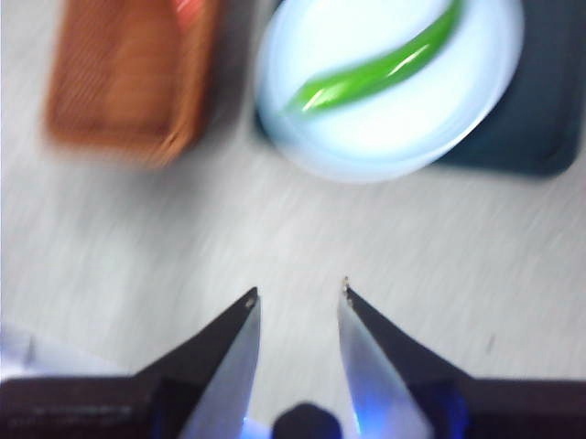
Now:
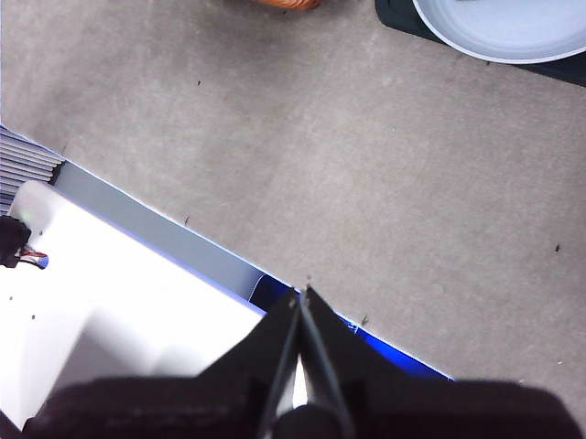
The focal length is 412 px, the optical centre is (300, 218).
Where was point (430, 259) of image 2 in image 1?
hidden
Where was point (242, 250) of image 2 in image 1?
hidden
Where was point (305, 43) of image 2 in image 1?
[193, 185]
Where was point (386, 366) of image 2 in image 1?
on the gripper
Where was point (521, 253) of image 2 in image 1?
hidden
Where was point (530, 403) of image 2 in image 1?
on the gripper
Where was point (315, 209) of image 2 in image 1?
hidden
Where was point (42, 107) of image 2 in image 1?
out of view
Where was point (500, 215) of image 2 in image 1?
[420, 331]
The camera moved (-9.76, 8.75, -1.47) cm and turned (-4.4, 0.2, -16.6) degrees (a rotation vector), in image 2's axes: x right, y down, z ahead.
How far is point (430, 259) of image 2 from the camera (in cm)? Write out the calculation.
Match in image 1: hidden, so can't triangulate
Depth ≈ 35.6 cm
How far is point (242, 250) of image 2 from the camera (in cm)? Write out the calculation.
Match in image 1: hidden, so can't triangulate
Depth ≈ 42.7 cm
